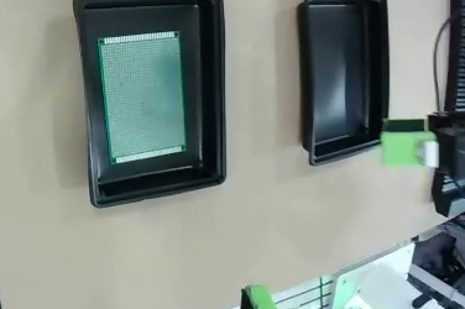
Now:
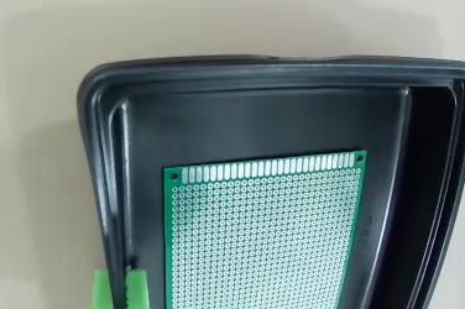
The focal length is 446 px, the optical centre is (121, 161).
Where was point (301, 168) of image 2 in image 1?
[135, 38]
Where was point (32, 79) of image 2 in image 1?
[35, 5]
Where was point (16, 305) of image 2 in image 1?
[21, 105]
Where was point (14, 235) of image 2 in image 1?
[23, 69]
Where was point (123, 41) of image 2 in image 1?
out of view
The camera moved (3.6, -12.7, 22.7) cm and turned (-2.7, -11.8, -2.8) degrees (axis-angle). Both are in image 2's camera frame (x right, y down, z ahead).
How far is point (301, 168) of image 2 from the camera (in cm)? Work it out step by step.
In image 1: (135, 38)
Lens distortion: too large to triangulate
Depth ≈ 14.2 cm
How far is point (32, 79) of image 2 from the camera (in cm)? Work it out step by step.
In image 1: (35, 5)
Lens distortion: too large to triangulate
Depth ≈ 13.7 cm
